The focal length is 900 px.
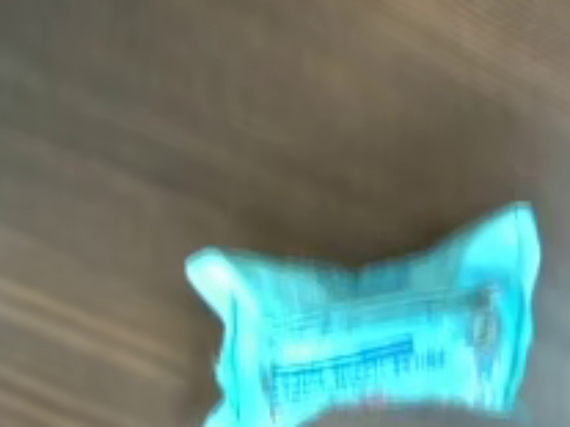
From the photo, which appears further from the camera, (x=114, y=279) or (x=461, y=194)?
(x=461, y=194)

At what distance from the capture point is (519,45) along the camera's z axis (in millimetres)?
333

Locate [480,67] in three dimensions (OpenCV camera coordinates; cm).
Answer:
(7.2, -5.3, 33.2)

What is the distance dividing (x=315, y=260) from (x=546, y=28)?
121 millimetres

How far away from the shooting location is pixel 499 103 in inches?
13.23

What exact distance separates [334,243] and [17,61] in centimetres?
12.8

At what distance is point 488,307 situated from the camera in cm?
30.4

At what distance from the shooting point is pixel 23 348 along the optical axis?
31.6cm

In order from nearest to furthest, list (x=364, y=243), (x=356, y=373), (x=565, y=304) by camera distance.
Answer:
1. (x=356, y=373)
2. (x=364, y=243)
3. (x=565, y=304)

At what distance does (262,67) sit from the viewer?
1.030 feet

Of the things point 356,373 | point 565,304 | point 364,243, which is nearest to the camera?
point 356,373

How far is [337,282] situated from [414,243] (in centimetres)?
4.0

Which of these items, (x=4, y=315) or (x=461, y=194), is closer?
(x=4, y=315)

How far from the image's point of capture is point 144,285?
32.0 centimetres

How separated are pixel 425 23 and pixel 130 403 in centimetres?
17.5

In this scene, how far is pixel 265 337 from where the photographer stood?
0.945 ft

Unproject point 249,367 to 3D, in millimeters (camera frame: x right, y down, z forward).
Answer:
(-12, 52, 298)

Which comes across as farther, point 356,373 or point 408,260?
point 408,260

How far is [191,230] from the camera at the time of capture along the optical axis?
0.320 metres

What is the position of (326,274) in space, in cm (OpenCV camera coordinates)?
(1.5, 2.2, 32.3)

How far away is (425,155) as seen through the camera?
33.4cm

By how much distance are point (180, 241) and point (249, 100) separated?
0.055 meters

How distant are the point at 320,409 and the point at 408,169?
9.9 cm
